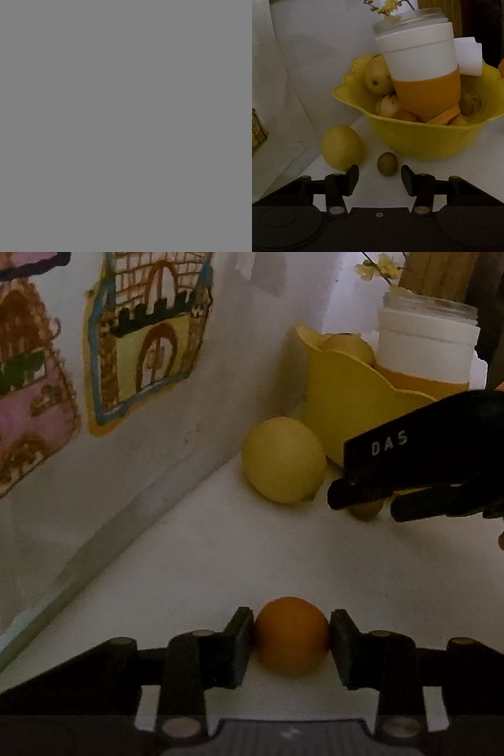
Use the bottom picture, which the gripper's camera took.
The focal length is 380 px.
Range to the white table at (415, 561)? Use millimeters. Approximately 232 millimeters
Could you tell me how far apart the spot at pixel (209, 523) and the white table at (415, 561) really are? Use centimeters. Approximately 13.7 centimeters
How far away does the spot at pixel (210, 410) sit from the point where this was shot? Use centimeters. Approximately 21.7 centimeters
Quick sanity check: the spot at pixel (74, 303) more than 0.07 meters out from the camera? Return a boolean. True
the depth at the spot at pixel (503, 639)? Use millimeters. Approximately 181 millimeters
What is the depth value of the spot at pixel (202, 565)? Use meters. Approximately 0.193 meters
